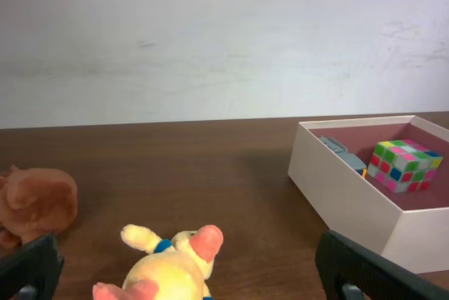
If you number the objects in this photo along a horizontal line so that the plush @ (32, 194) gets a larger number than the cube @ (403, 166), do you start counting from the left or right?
right
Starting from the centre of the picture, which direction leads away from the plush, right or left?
right
